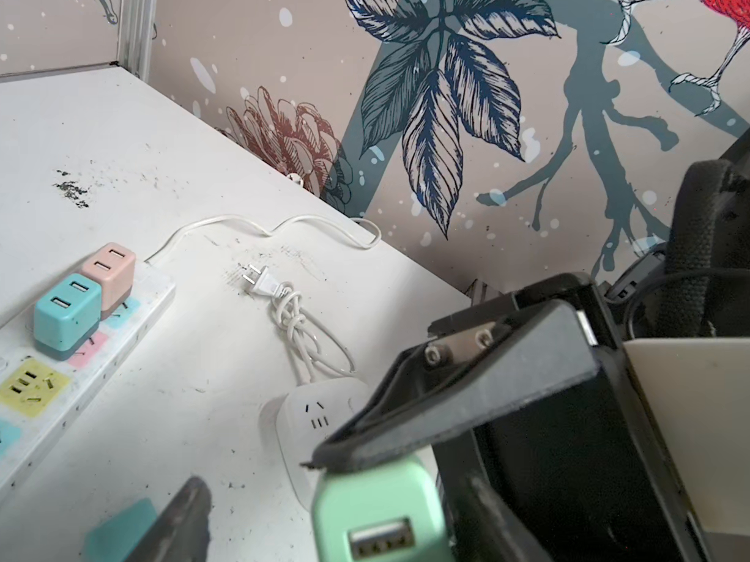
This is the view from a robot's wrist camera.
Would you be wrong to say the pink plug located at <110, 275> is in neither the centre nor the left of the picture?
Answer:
yes
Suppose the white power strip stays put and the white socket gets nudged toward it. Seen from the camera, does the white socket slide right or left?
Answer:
left
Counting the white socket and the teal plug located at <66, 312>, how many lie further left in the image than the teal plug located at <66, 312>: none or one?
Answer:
none
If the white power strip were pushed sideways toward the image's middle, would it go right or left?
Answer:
right
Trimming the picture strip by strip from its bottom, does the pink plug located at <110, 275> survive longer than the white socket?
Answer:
yes
